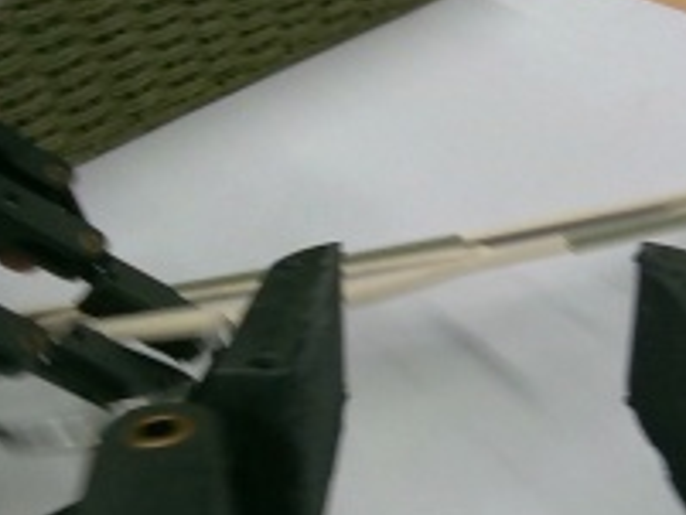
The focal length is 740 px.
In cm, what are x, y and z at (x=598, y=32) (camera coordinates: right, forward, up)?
(15.1, 42.2, 13.3)

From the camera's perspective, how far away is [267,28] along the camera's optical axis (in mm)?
427

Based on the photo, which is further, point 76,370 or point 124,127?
point 124,127

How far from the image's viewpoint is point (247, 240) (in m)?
0.34

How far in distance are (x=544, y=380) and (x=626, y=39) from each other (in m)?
0.25

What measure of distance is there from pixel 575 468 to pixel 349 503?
73 millimetres

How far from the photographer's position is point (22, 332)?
20.1cm

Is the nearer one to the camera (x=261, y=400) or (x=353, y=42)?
(x=261, y=400)

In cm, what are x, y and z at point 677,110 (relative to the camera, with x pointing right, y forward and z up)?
(16.8, 35.6, 7.4)

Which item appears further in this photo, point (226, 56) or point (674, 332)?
point (226, 56)

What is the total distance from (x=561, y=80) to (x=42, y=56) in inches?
10.26

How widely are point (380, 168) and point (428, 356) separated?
12.0cm

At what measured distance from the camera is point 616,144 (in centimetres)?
34.5

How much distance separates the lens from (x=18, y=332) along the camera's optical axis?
200 millimetres

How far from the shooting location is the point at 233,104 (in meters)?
0.43

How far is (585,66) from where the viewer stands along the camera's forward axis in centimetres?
39.9

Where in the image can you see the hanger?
(523,247)

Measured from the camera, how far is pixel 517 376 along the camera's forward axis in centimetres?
26.0
